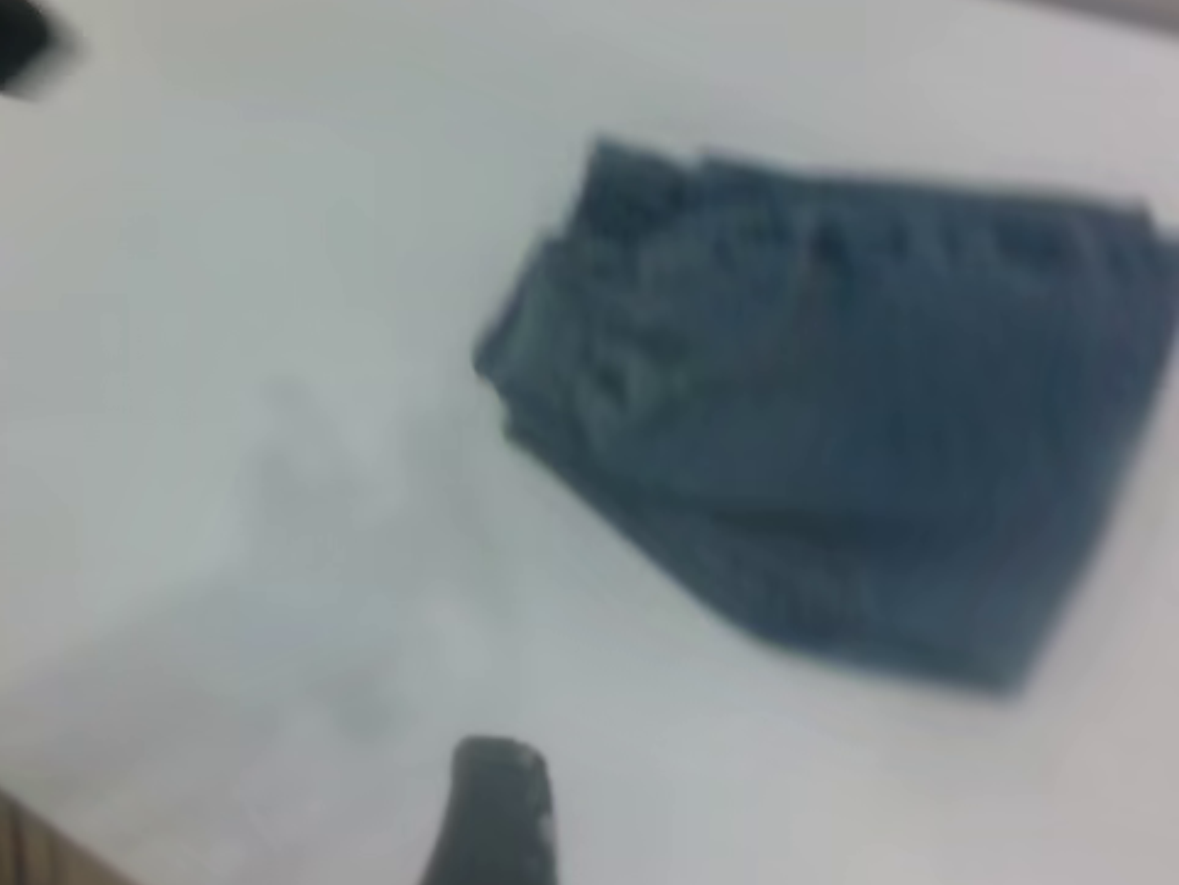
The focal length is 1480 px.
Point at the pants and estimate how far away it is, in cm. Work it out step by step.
Position in the image: (864, 431)
Endpoints: (484, 334), (1129, 463)
Apparent size = √((1129 − 484)² + (463 − 334)²) = 658 px
Actual size ≈ 26.3 cm
Distance = focal length × actual size ÷ apparent size = 1480 × 26.3 ÷ 658 = 59.2 cm
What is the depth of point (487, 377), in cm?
66.0
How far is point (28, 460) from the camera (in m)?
0.75
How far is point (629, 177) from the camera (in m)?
0.66
